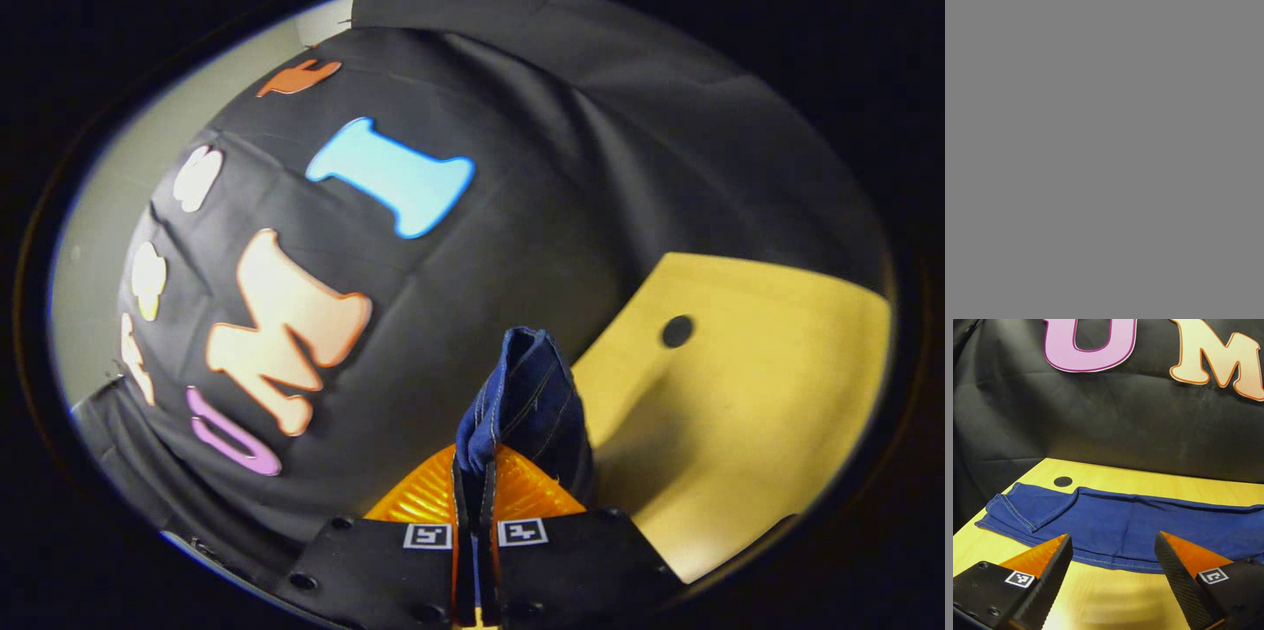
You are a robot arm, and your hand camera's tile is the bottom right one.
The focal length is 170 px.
Okay, point x=1188, y=407 versus point x=1110, y=559: which one's closer to the camera?
Point x=1110, y=559
From where the camera sits, does point x=1211, y=453 lie nearer than point x=989, y=462?
Yep
Tell me the distance between point x=1110, y=559 and point x=989, y=462.
0.609m
camera to point x=1202, y=489 distance pls
0.447m
Does point x=1110, y=463 appear deeper in the image than point x=1085, y=372?
Yep
Measure how far point x=1085, y=372 and point x=1110, y=463 are from each other.
0.318m
In three-dimensional space, how far apart are point x=1188, y=407 and point x=1202, y=489?
0.273m
